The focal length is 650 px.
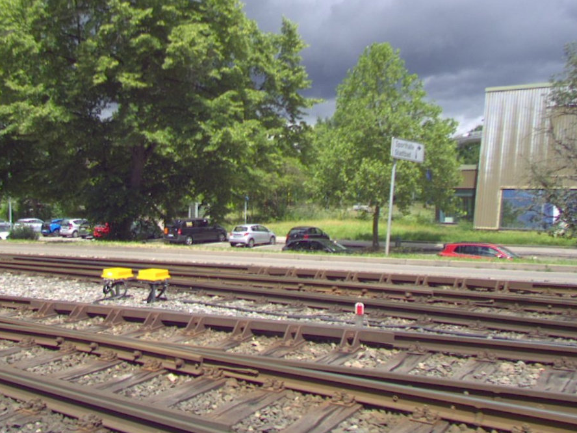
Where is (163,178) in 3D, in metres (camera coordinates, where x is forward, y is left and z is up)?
(26.61, 5.22, 1.54)

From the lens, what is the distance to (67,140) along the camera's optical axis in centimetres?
2389

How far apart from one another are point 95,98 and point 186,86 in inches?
138

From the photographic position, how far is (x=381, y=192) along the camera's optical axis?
37.1 m

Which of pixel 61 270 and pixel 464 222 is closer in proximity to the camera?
pixel 61 270

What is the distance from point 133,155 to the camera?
27350 mm

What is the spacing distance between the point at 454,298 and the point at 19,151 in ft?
92.9

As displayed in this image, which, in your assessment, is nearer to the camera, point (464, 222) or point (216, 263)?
point (216, 263)

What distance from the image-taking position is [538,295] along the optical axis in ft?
30.5

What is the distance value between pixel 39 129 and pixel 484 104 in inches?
1467

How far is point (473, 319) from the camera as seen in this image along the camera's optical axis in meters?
7.84

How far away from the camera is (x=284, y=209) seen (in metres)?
59.2

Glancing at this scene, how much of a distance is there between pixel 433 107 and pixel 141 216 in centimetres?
2059

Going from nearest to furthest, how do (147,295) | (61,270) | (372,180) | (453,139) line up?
(147,295)
(61,270)
(372,180)
(453,139)

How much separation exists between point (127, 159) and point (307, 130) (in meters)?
7.92

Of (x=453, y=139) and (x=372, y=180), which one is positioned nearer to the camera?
(x=372, y=180)

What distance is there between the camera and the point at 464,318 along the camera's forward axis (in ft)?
26.0

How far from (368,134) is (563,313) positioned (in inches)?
1192

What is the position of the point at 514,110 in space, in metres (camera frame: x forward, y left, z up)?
(49.50, -15.53, 7.34)

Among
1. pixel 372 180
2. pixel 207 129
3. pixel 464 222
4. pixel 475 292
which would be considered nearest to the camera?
pixel 475 292

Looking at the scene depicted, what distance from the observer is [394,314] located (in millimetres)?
8327

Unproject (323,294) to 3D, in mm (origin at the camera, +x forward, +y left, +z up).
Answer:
(10395, -508, -1171)

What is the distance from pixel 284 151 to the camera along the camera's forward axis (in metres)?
27.6
